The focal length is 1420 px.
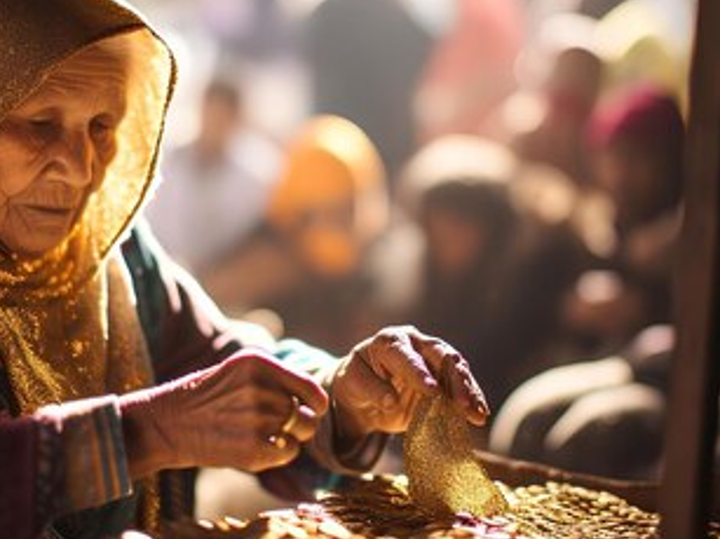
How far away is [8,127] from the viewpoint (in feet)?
7.11

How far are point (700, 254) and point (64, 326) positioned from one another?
116 cm

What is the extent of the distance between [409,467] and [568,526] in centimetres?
27

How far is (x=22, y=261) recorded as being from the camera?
7.56 feet

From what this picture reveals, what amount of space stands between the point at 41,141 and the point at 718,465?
7.06 ft

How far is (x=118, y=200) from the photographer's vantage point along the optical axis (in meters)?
2.48

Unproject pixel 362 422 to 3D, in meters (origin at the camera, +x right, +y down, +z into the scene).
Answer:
(0.00, 0.27, 2.47)

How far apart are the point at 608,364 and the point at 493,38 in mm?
4250

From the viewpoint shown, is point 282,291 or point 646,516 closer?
point 646,516

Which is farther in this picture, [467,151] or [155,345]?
[467,151]

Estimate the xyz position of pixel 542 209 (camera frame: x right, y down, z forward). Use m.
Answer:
(0.81, -0.27, 6.34)

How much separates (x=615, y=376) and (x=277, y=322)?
6.17ft

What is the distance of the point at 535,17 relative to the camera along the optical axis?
930 cm

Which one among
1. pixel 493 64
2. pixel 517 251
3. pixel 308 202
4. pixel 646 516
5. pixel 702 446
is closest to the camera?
pixel 702 446

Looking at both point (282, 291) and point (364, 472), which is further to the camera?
point (282, 291)

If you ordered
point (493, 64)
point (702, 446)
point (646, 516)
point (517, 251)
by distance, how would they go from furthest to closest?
point (493, 64), point (517, 251), point (646, 516), point (702, 446)

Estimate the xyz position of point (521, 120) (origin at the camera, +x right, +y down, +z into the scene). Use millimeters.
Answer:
(900, -829, 7945)

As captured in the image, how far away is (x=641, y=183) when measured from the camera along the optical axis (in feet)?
20.3

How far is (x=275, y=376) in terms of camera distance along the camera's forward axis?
1971 millimetres

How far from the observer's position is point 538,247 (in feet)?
20.2

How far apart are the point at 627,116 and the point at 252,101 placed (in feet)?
11.2

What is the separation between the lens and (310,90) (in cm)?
871

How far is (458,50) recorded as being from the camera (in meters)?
8.79
